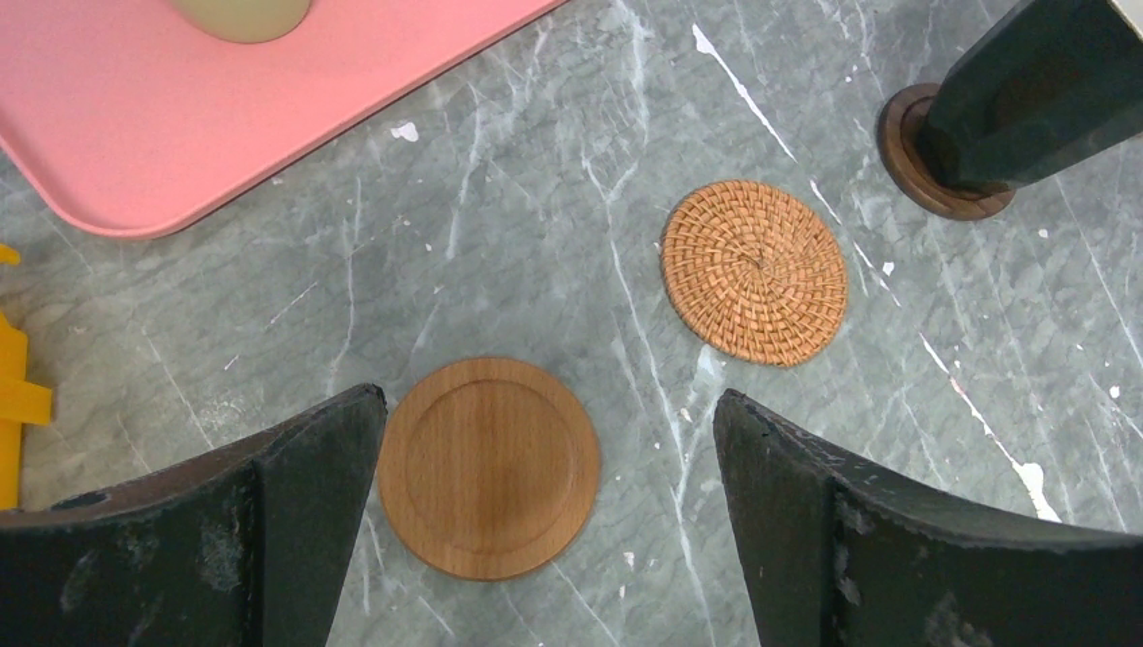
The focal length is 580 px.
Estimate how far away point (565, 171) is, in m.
0.292
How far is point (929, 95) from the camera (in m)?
0.345
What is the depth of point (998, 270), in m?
0.323
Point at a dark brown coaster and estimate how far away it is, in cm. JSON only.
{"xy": [930, 169], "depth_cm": 32.5}
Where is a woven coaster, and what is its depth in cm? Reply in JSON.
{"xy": [755, 271], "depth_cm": 28.8}
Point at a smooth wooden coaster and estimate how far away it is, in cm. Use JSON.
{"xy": [487, 467], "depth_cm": 23.8}
